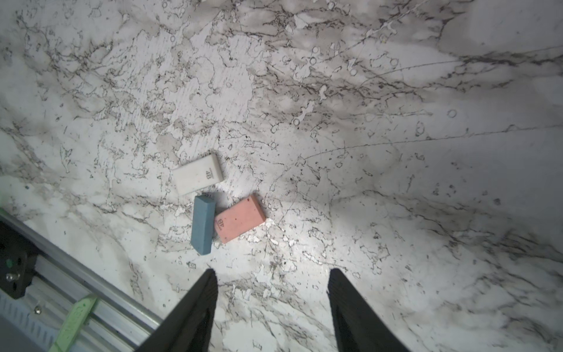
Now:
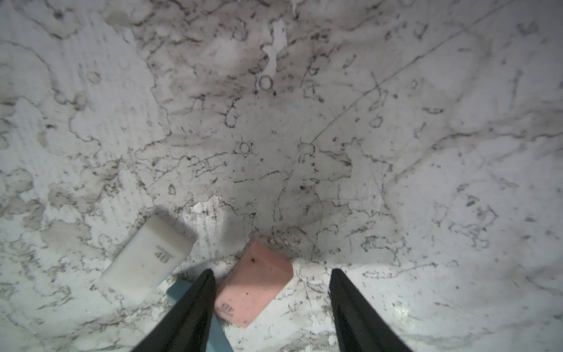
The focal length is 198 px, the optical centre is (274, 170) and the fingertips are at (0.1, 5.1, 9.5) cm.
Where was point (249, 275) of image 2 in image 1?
[242, 207]
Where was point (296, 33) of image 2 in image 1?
[317, 109]
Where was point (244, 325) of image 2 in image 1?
[224, 241]
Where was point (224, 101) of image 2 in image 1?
[275, 120]
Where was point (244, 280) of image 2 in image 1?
[238, 210]
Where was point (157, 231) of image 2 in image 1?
[214, 161]
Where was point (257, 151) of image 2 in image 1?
[278, 149]
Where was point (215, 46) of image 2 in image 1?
[282, 98]
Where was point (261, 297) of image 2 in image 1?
[241, 225]
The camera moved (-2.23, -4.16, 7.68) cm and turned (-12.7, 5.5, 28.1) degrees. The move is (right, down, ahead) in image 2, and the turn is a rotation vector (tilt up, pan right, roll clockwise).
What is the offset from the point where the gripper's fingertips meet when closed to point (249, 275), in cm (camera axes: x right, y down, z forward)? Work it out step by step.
In image 1: (242, 207)
Lens distortion: small
Corrected for the turn = (242, 207) rotated by (12.7, -5.5, -28.1) degrees = (235, 180)
Disparity in y = 180 - 275 = -95 px
Pixels from centre = 180 - 170 = 10 px
Depth = (focal length × move down - pixels from centre × move ahead) / disparity = (198 × (-4.16) - 10 × 7.68) / (-95) = (-823.68 - 76.8) / (-95) = -900.48 / (-95) = 9.5 cm
Right of the camera ≈ -1.2 cm
Down from the camera ≈ 4.7 cm
Offset = (right, down, depth) - fingertips = (-1.2, 4.7, 9.5) - (0.1, 5.1, 9.5) = (-1.3, -0.4, 0.0) cm
Between the fingers? yes
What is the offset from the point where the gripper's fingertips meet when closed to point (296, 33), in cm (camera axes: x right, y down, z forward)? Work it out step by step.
In image 1: (317, 109)
Lens distortion: small, but non-square pixels can throw off triangulation
Estimated depth ≈ 7.5 cm
Right of the camera ≈ 0.8 cm
Down from the camera ≈ -4.9 cm
Offset = (right, down, depth) - fingertips = (0.8, -4.9, 7.5) - (0.1, 5.1, 9.5) = (0.7, -10.0, -2.0) cm
Between the fingers? no
